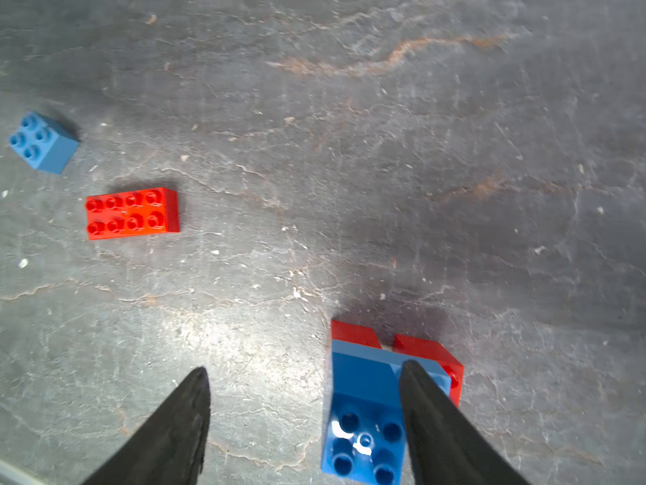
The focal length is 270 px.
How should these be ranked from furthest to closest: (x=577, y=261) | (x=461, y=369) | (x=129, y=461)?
1. (x=577, y=261)
2. (x=461, y=369)
3. (x=129, y=461)

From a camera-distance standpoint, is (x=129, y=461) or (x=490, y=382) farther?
(x=490, y=382)

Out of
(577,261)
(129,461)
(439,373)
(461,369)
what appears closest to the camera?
(129,461)

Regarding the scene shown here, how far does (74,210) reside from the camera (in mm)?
215

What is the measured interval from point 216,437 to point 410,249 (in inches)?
8.06

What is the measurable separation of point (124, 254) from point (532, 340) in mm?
321

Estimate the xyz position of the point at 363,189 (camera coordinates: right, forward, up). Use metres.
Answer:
(0.030, 0.211, 0.038)

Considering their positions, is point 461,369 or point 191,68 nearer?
point 461,369

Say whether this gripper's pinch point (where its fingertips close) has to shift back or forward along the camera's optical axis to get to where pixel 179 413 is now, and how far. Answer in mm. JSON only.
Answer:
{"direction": "back", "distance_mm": 19}

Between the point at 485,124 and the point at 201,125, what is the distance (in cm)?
21.9

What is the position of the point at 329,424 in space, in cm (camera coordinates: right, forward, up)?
(0.2, 11.0, -6.7)

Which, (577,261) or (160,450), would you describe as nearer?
(160,450)

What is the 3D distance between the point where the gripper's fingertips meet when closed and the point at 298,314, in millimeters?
116

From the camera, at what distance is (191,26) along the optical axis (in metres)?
0.212

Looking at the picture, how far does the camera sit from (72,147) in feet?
0.690

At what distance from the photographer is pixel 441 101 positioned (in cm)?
21.0

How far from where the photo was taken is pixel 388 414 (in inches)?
4.32

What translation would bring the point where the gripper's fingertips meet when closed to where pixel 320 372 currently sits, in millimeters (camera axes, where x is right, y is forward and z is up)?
(4, 115, -45)

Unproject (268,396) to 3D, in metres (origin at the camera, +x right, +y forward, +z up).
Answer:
(-0.043, 0.212, -0.112)

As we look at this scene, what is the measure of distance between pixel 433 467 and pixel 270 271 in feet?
0.500

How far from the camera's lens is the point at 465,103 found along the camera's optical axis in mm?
210

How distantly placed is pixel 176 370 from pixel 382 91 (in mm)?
263

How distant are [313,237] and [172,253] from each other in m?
0.116

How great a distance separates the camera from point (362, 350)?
15.6 cm

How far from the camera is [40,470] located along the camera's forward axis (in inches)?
8.48

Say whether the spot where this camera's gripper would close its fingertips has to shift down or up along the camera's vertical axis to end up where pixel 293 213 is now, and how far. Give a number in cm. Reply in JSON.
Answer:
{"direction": "up", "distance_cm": 7.0}

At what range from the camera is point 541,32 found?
20.8 centimetres
